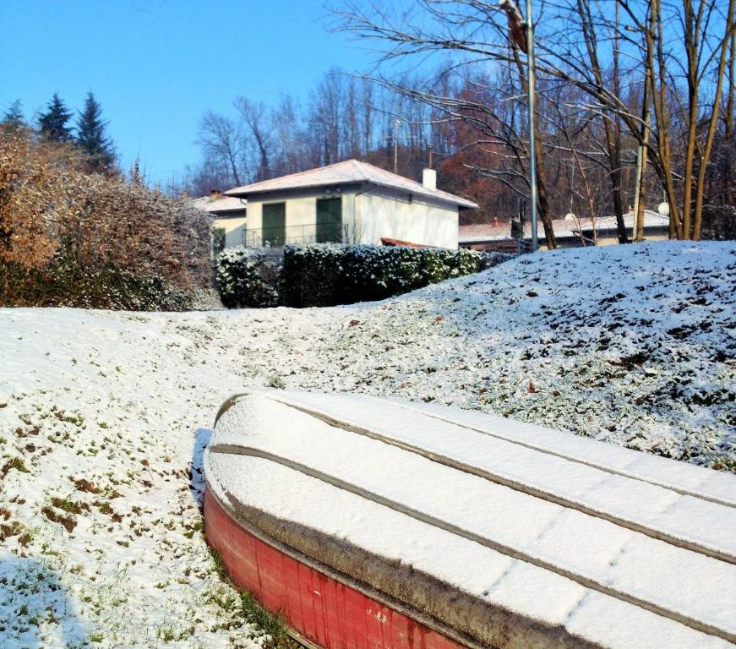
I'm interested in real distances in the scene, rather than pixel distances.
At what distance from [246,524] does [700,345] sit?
5414mm

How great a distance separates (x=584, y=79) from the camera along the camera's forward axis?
14.7 metres

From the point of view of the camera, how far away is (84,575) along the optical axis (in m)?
3.96

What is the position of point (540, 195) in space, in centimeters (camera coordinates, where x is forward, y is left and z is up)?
(1648, -415, 310)

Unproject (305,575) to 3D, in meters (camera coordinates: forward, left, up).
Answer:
(3.27, 0.30, -1.20)

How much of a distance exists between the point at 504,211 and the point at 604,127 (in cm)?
3069

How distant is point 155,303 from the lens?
14.5 meters

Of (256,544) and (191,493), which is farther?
(191,493)

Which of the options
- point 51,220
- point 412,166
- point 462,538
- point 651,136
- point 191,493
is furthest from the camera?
point 412,166

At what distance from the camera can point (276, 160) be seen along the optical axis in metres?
66.6

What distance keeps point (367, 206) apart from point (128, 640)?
25521 mm

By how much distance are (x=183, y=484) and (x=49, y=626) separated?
214 cm

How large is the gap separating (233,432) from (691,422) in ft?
12.9

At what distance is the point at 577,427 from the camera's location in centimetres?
639

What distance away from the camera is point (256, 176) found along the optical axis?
6762 cm

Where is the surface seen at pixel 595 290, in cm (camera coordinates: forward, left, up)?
(976, -324, 49)

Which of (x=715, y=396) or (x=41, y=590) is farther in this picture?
(x=715, y=396)

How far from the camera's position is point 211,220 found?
18.8 meters

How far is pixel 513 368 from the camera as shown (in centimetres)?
800

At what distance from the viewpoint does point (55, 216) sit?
12.4 m

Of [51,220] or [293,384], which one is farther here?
[51,220]

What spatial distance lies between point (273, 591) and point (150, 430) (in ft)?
10.3

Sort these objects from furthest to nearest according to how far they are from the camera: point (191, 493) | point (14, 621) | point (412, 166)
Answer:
point (412, 166) > point (191, 493) > point (14, 621)
